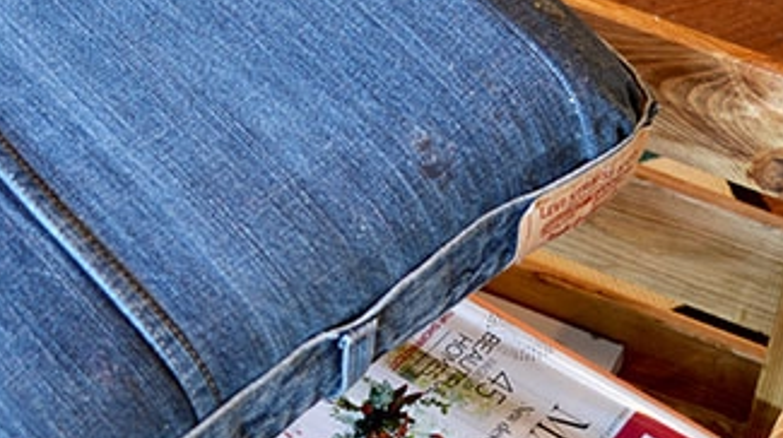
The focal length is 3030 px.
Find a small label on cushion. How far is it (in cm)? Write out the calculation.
Position in the image: (577, 196)
Endpoints: (516, 246), (642, 143)
Apparent span = sqrt((642 - 516)^2 + (246 - 143)^2) = 163 px
True span: about 6.6 cm
Depth = focal length * true span / apparent span = 3030 * 6.6 / 163 = 122.7 cm
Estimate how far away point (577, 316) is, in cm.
147.5
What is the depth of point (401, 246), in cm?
116.6
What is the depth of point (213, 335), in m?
1.128
